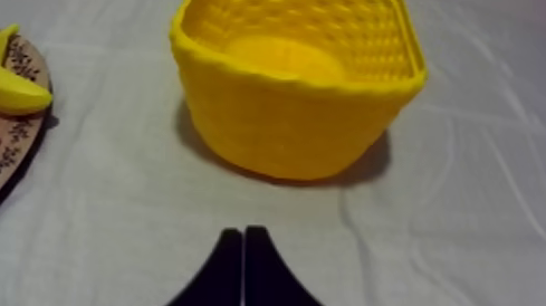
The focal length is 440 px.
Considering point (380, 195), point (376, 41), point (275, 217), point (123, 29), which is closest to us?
point (275, 217)

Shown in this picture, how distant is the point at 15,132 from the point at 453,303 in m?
0.370

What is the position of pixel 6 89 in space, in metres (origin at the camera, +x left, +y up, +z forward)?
(0.214, 0.050, 0.299)

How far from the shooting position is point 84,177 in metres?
0.312

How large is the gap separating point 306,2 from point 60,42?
269mm

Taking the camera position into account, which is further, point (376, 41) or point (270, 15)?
point (270, 15)

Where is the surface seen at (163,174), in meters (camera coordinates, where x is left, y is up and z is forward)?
(0.084, -0.017, 0.328)

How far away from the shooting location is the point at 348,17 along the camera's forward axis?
43.9 centimetres

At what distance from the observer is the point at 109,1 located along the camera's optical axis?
19.07 inches

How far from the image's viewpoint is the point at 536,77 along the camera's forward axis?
55.9cm

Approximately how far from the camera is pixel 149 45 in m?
0.435

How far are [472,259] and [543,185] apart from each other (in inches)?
6.09

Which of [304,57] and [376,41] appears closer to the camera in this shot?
[376,41]

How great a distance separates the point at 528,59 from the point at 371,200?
450 millimetres

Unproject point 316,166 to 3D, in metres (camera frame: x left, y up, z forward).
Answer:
(-0.033, -0.011, 0.327)

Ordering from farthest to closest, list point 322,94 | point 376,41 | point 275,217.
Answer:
point 376,41
point 275,217
point 322,94

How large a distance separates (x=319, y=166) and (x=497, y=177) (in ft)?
0.661

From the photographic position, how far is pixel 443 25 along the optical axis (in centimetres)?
60.0

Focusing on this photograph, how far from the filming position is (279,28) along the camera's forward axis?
46.0 centimetres

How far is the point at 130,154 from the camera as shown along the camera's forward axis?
0.335 metres

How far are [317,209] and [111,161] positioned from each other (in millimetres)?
166

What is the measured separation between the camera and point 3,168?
0.935 ft

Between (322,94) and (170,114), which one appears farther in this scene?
(170,114)
